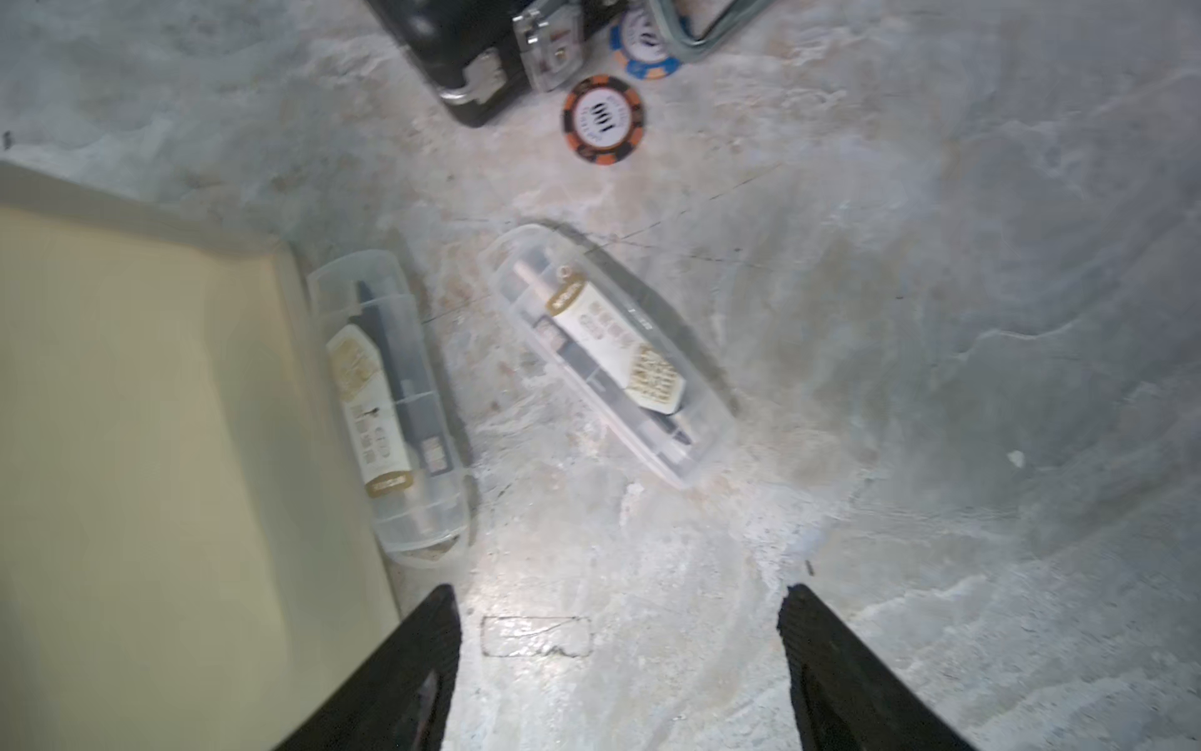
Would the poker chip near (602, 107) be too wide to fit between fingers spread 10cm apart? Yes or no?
no
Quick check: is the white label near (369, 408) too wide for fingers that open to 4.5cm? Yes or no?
no
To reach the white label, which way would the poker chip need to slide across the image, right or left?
left
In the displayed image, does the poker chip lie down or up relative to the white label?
up
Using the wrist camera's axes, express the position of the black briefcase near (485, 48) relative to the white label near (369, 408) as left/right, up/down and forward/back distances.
right: 6.0cm; up: 13.1cm; back: 2.8cm
